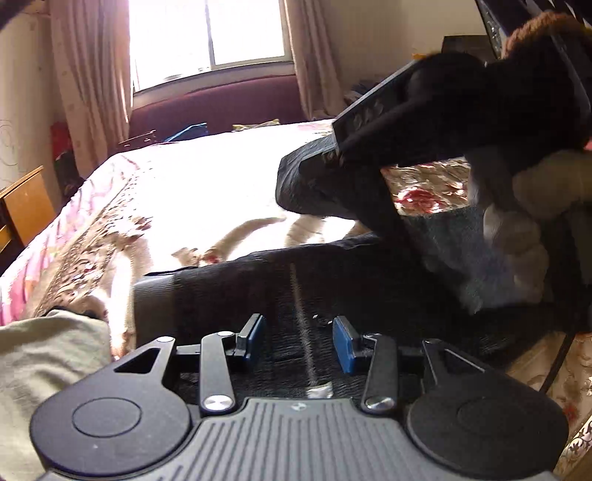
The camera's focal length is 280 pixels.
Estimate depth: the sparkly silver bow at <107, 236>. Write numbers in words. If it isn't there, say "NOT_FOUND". NOT_FOUND
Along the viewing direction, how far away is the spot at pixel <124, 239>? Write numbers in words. thirty-eight centimetres
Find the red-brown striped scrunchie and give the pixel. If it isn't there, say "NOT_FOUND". NOT_FOUND
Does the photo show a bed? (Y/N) Y
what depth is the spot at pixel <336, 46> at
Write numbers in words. one hundred seventy-seven centimetres
